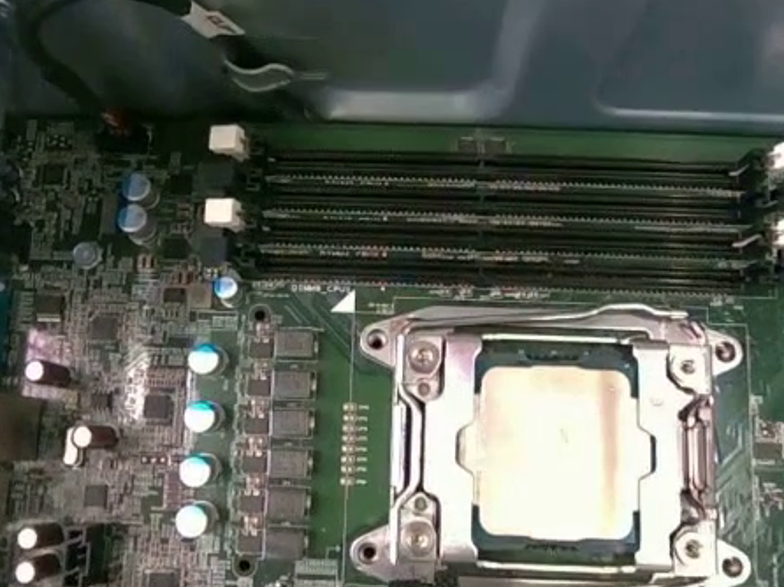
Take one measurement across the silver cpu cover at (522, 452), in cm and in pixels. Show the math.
Physical size ≈ 8.3 cm
Edge pixels: (392, 455), (714, 450)
Size in pixels = √((714 - 392)² + (455 - 450)²) = 322 px
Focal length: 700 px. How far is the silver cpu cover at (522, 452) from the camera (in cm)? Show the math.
Distance = focal length · physical size / size in pixels = 700 · 8.3 / 322 = 18.0 cm
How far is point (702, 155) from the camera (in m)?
0.194
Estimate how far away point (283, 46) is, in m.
0.172
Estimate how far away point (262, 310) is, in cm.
19.1
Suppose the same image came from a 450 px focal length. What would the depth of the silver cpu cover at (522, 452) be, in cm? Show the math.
Distance = focal length · physical size / size in pixels = 450 · 8.3 / 322 = 11.6 cm
